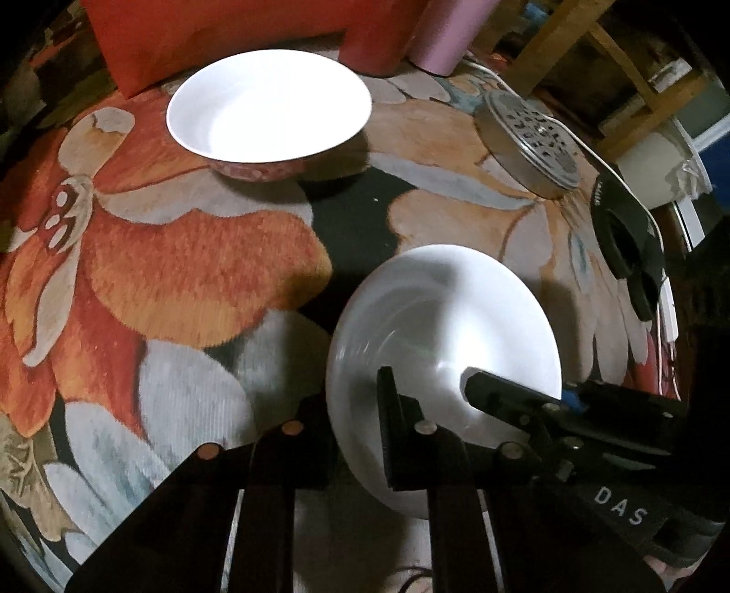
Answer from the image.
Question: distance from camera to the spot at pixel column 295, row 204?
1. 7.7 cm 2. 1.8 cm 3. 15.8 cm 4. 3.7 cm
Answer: 3

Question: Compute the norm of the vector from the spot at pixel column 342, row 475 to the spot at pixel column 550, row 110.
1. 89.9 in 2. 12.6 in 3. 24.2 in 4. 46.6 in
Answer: 3

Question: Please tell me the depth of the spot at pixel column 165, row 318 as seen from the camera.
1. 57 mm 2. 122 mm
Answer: 2

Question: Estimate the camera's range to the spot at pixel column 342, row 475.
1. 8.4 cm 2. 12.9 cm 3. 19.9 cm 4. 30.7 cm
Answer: 2

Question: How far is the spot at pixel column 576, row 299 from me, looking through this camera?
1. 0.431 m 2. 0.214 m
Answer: 2

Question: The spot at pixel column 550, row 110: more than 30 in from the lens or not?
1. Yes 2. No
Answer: 2

